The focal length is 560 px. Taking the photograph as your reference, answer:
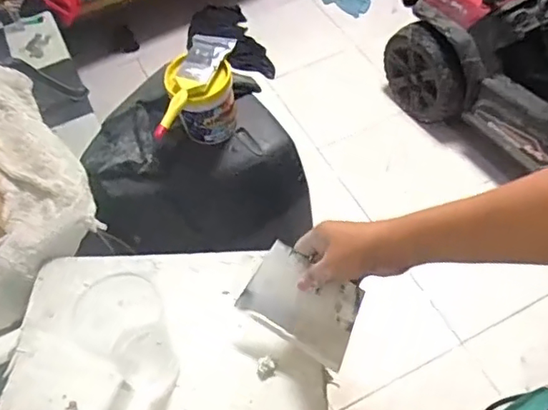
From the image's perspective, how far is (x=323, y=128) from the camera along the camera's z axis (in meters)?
2.06

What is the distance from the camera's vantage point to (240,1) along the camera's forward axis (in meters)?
2.53

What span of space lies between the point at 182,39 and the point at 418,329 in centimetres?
169.4

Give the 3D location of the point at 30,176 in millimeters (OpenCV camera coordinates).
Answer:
(-362, -42, 833)

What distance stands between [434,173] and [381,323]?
707 millimetres

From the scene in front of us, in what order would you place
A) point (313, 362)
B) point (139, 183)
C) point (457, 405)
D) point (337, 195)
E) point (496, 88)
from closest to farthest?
point (313, 362), point (139, 183), point (457, 405), point (496, 88), point (337, 195)

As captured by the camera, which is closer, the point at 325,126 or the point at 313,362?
the point at 313,362

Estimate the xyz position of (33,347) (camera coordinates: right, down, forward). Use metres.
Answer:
(-0.301, 0.179, 0.702)

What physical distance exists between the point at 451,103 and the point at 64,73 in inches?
50.76

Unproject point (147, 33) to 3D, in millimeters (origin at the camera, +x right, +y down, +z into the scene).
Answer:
(-564, -768, 2498)

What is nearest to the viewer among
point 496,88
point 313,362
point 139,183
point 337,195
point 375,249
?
point 375,249

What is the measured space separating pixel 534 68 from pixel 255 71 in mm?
1038

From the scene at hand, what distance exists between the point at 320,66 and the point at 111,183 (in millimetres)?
1467

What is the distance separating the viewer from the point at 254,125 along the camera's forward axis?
42.44 inches

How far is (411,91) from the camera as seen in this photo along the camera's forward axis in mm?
2019

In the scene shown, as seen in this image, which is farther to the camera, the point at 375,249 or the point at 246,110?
the point at 246,110

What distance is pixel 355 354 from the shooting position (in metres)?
1.51

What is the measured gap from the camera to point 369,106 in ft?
6.93

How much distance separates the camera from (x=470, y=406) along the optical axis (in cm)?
147.9

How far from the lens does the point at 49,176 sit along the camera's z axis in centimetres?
83.0

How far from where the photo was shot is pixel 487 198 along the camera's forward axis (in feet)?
1.71

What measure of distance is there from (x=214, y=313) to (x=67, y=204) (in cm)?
26.8

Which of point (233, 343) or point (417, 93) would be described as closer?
point (233, 343)
